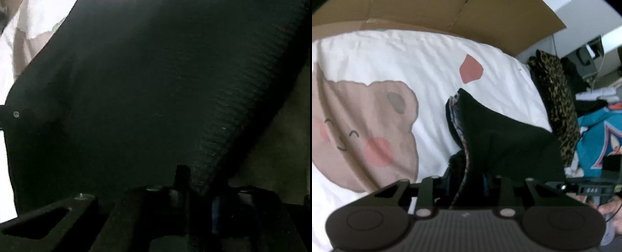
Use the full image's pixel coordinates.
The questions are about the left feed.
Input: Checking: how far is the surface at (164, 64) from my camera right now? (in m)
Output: approximately 0.156m
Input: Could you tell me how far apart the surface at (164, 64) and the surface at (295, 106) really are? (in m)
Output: approximately 0.077m
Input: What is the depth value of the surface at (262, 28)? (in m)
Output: approximately 0.115m
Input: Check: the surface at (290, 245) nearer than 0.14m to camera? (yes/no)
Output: yes
